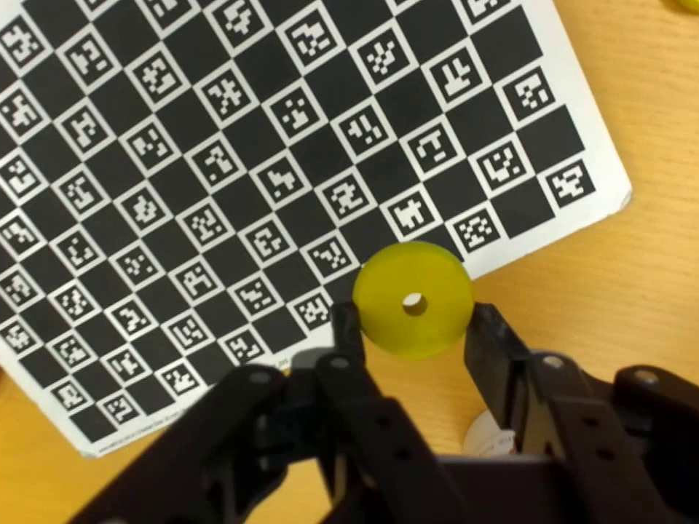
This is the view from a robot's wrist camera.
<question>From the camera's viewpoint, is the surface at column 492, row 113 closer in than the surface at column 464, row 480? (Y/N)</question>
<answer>N</answer>
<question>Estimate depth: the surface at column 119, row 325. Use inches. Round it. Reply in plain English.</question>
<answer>Measured from the camera, the surface at column 119, row 325 is 10 in away.</answer>
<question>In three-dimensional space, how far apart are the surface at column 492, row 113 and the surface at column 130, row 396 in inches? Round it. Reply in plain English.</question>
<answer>The actual distance between the surface at column 492, row 113 and the surface at column 130, row 396 is close to 9 in.</answer>
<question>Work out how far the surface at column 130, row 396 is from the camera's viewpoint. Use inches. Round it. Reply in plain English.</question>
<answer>The surface at column 130, row 396 appears at a camera distance of 11 in.</answer>
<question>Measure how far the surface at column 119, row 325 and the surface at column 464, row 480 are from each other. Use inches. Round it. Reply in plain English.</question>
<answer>The vector from the surface at column 119, row 325 to the surface at column 464, row 480 has a length of 8 in.</answer>
